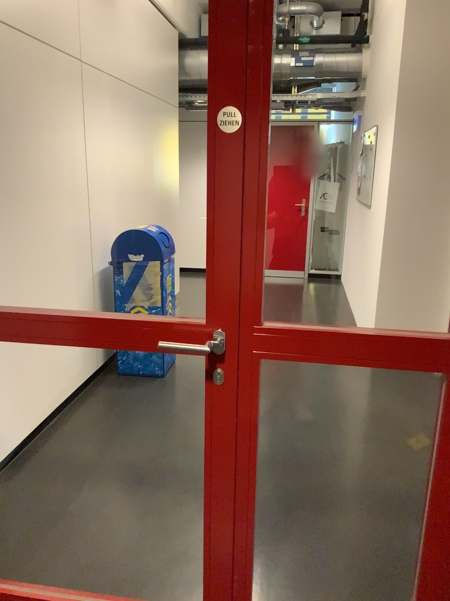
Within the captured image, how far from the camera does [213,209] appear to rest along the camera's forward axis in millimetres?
1271

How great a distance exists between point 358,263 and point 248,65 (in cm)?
342

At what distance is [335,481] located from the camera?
252 centimetres

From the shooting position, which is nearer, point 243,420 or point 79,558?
point 243,420

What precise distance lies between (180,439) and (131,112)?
2740mm

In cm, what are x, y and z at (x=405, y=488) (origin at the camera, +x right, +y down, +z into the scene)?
(88, 93, 245)

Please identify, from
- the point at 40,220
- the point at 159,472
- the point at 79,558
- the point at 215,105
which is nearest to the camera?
the point at 215,105

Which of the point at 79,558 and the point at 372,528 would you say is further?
the point at 372,528

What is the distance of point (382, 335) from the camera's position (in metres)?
1.30

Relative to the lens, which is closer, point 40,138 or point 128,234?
point 40,138

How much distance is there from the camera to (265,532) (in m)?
2.14

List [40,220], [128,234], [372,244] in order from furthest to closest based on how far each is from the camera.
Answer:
[372,244] > [128,234] > [40,220]

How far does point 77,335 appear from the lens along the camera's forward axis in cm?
142

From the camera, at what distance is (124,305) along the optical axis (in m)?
3.65

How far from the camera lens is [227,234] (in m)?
1.28

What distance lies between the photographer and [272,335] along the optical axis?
1339 mm

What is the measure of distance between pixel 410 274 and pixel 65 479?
9.27 ft

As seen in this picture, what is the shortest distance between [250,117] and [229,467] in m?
0.95

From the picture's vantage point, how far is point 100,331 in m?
1.41

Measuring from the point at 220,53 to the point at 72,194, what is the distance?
7.08ft

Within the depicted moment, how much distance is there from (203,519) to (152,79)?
4.32 m

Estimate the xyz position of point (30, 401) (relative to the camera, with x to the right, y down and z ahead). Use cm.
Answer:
(-107, 56, 274)

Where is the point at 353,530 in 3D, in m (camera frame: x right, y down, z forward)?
(0.55, 1.00, 2.17)
